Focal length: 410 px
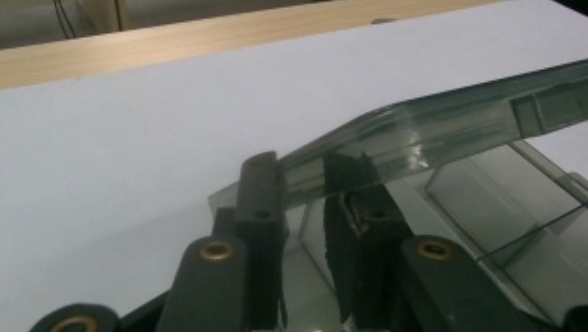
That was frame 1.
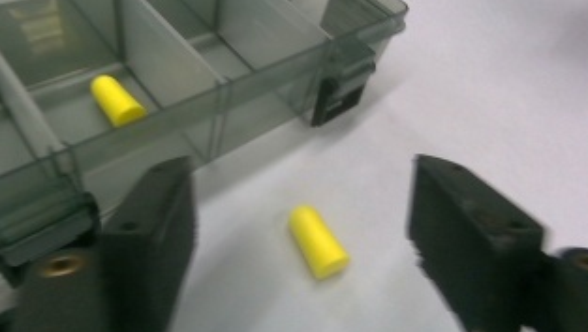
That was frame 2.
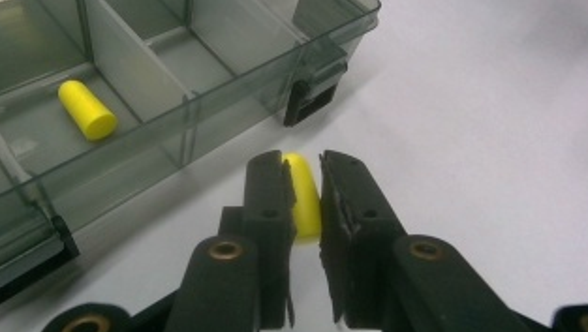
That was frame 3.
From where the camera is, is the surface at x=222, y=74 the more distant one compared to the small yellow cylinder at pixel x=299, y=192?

yes

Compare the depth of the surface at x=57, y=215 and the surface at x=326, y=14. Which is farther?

the surface at x=326, y=14

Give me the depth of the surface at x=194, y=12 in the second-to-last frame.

0.175 meters

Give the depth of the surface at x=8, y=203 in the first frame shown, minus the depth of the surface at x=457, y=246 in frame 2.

0.138 meters

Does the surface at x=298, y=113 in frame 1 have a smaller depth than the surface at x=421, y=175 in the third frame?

no

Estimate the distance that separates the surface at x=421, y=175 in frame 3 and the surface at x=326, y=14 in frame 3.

0.086 meters

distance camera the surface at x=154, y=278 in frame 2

0.067 meters

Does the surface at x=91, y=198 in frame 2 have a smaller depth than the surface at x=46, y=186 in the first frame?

yes

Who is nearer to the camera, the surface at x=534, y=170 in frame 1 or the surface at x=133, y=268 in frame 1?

the surface at x=133, y=268 in frame 1

